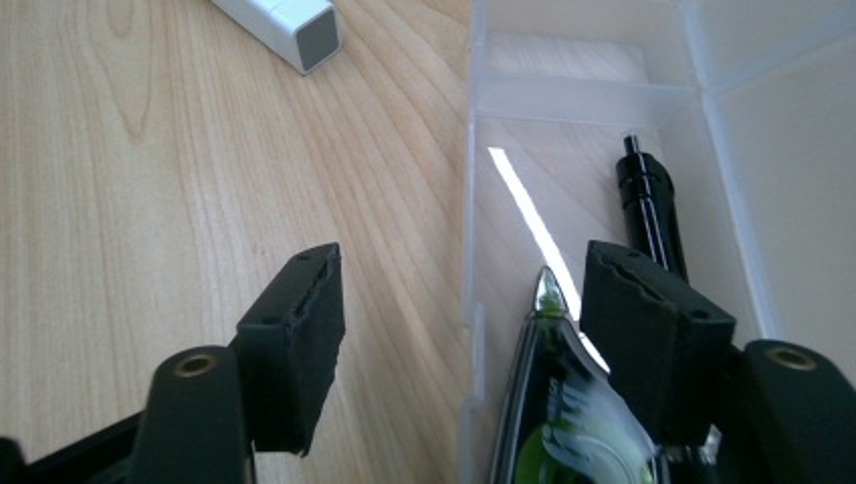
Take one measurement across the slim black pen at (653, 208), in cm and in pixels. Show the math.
True span ~ 1.4 cm
Endpoints: (625, 213), (673, 205)
Span in pixels = sqrt((673 - 625)**2 + (213 - 205)**2) = 49 px
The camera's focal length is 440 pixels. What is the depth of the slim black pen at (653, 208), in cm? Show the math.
Distance = focal length * true span / span in pixels = 440 * 1.4 / 49 = 12.6 cm
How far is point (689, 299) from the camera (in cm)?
7.0
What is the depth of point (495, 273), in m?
0.129
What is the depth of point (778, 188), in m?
0.144
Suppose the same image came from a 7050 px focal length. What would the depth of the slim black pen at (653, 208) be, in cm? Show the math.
Distance = focal length * true span / span in pixels = 7050 * 1.4 / 49 = 201.4 cm
